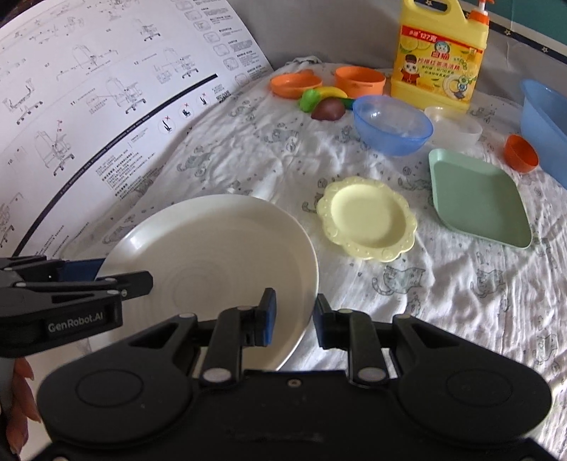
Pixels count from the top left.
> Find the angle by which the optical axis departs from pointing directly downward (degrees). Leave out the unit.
37
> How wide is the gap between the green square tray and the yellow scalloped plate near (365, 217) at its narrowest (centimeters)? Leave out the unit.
3.9
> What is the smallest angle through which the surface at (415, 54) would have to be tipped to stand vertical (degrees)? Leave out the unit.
3
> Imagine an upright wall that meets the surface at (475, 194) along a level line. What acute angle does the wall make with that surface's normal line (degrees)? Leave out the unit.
1
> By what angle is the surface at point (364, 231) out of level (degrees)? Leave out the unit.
8
